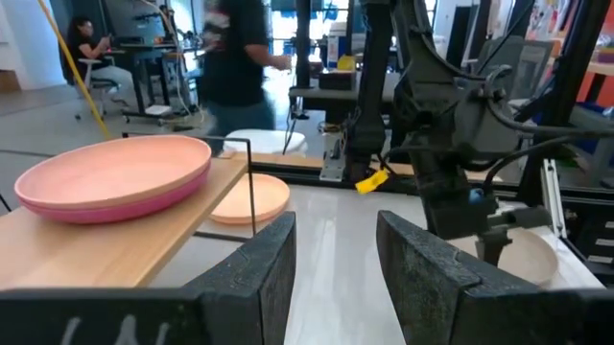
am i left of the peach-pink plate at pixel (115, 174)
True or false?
false
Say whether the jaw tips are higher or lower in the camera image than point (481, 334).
higher
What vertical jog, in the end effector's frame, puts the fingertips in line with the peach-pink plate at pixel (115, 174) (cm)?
down: 7.4 cm
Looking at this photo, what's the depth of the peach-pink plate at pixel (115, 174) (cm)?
38.3 cm
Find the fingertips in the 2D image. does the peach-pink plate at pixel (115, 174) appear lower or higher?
higher
